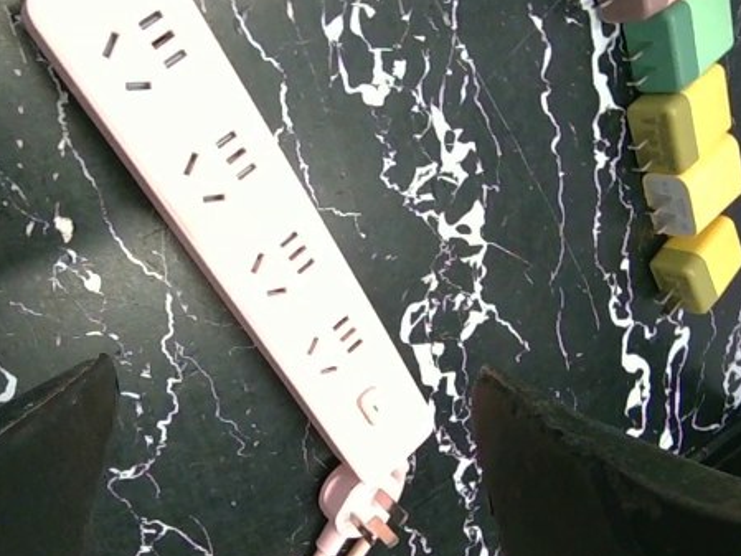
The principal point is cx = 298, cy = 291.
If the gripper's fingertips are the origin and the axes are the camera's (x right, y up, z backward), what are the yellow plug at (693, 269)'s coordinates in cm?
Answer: (22.1, 3.1, -20.6)
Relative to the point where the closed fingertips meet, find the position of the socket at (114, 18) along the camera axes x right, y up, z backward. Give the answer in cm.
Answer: (-5.1, 9.7, -3.5)
